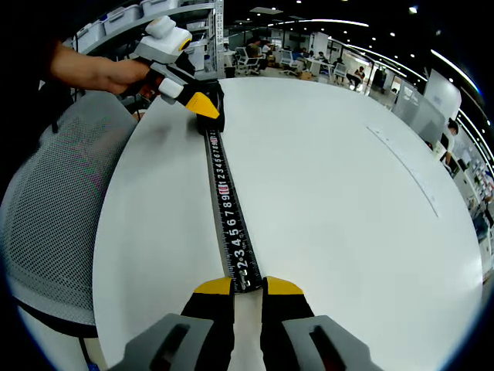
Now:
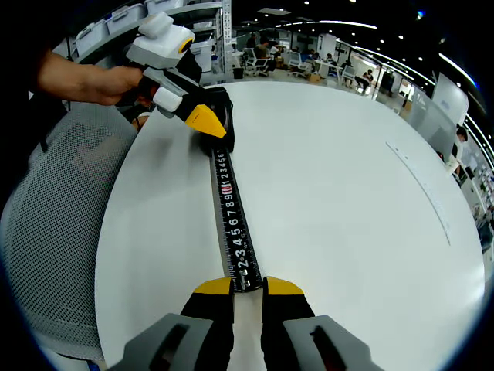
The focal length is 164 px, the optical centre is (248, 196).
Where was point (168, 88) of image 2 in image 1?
[171, 79]
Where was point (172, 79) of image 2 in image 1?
[173, 72]
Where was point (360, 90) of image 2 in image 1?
[352, 87]
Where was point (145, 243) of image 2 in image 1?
[146, 205]
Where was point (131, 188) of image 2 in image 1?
[134, 165]
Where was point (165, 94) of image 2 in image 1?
[169, 83]
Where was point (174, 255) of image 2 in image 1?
[171, 211]
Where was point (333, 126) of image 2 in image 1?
[315, 113]
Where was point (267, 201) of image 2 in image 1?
[252, 167]
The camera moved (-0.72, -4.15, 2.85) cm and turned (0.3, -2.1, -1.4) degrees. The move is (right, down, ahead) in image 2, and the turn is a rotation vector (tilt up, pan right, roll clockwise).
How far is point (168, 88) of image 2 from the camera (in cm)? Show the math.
In image 1: (171, 79)
Lens distortion: too large to triangulate
Estimated depth ≈ 14.0 cm
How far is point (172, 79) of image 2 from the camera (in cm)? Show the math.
In image 1: (173, 72)
Lens distortion: too large to triangulate
Estimated depth ≈ 17.8 cm
